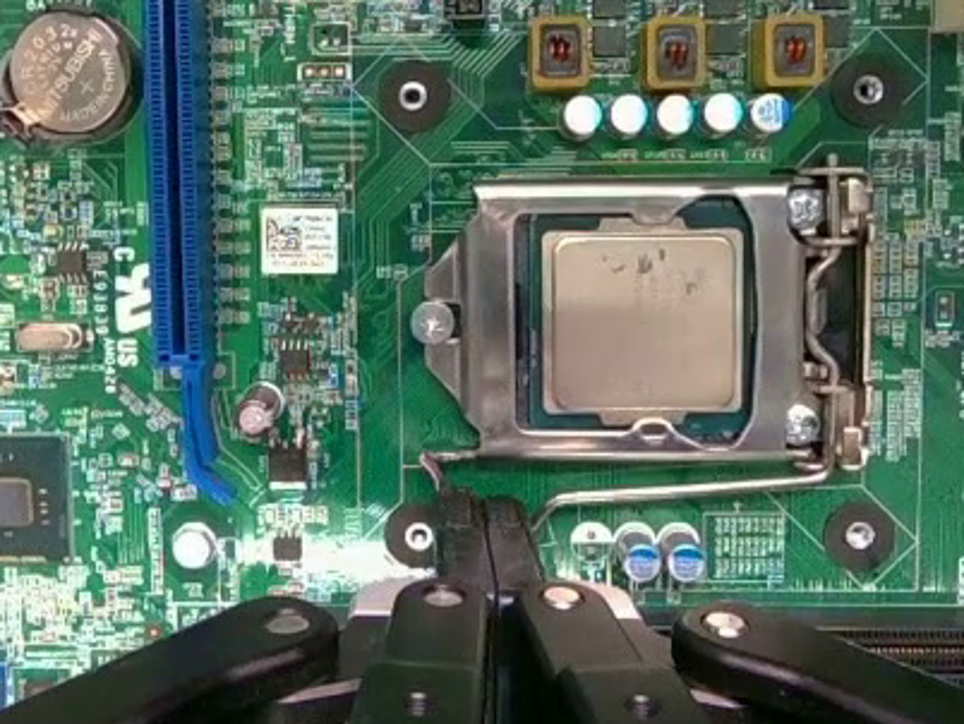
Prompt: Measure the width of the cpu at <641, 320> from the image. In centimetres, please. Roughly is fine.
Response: 3 cm.

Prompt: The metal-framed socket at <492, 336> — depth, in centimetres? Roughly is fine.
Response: 16 cm.

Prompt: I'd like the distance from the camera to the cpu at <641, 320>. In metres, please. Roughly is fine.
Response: 0.15 m.

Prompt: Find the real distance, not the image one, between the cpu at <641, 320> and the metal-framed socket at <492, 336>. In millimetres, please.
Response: 24 mm.

